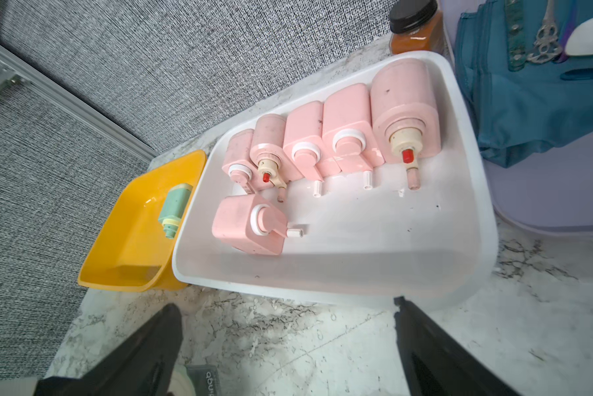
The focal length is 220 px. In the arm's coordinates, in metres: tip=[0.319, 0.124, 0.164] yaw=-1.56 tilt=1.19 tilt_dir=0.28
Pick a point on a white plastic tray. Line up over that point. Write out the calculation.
White plastic tray: at (390, 241)
Where the gripper would land: (380, 348)
Error right in the image ≈ 0.032 m
Error up in the image ≈ 0.087 m
Image right, in the arm's axes = (cos(yaw), sin(yaw)) = (cos(-1.56), sin(-1.56)) = (0.011, -1.000)
Image up, in the arm's axes = (-sin(yaw), cos(yaw)) = (1.000, 0.011)
Move = error right × image right + error up × image up = 0.032 × (0.011, -1.000) + 0.087 × (1.000, 0.011) = (0.087, -0.031) m
New position = tip + move = (0.319, 0.124) + (0.087, -0.031) = (0.406, 0.093) m
Distance to move = √(0.087² + (-0.031)²) = 0.092 m
Already lined up (within 0.02 m)? 0.092 ≥ 0.02, so no
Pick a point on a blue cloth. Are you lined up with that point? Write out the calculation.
Blue cloth: at (533, 112)
Where the gripper would land: (380, 348)
Error right in the image ≈ 0.170 m
Error up in the image ≈ 0.146 m
Image right, in the arm's axes = (cos(yaw), sin(yaw)) = (cos(-1.56), sin(-1.56)) = (0.011, -1.000)
Image up, in the arm's axes = (-sin(yaw), cos(yaw)) = (1.000, 0.011)
Move = error right × image right + error up × image up = 0.170 × (0.011, -1.000) + 0.146 × (1.000, 0.011) = (0.148, -0.168) m
New position = tip + move = (0.319, 0.124) + (0.148, -0.168) = (0.467, -0.044) m
Distance to move = √(0.148² + (-0.168)²) = 0.224 m
Lined up (within 0.02 m)? 0.224 ≥ 0.02, so no
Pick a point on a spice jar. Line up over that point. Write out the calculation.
Spice jar: at (416, 25)
Where the gripper would land: (380, 348)
Error right in the image ≈ 0.122 m
Error up in the image ≈ 0.248 m
Image right, in the arm's axes = (cos(yaw), sin(yaw)) = (cos(-1.56), sin(-1.56)) = (0.011, -1.000)
Image up, in the arm's axes = (-sin(yaw), cos(yaw)) = (1.000, 0.011)
Move = error right × image right + error up × image up = 0.122 × (0.011, -1.000) + 0.248 × (1.000, 0.011) = (0.249, -0.119) m
New position = tip + move = (0.319, 0.124) + (0.249, -0.119) = (0.568, 0.005) m
Distance to move = √(0.249² + (-0.119)²) = 0.276 m
Already lined up (within 0.02 m)? 0.276 ≥ 0.02, so no
